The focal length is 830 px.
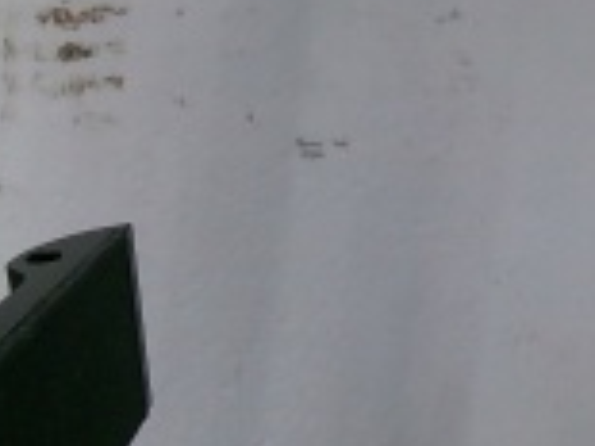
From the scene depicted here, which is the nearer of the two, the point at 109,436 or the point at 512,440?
the point at 109,436

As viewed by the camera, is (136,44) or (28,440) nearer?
(28,440)

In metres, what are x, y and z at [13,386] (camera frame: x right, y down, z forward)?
(-0.026, 0.015, 0.079)

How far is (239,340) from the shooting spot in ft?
0.868

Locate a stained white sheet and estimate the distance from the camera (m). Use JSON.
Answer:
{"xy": [397, 82], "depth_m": 0.255}

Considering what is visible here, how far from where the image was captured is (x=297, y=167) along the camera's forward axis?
0.854 feet

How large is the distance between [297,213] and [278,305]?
2.9 cm

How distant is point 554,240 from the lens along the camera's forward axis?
0.816 ft

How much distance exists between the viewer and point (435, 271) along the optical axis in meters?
0.254

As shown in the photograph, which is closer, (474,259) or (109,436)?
(109,436)

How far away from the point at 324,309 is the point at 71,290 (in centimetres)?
17.4

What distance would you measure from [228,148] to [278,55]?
0.032m

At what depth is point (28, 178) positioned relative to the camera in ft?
0.897

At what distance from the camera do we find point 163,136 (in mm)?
266

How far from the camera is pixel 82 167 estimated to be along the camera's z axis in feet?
0.888

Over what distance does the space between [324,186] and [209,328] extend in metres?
0.058

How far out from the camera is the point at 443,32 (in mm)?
252

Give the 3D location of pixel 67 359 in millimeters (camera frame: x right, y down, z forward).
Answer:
(-23, 14, 89)
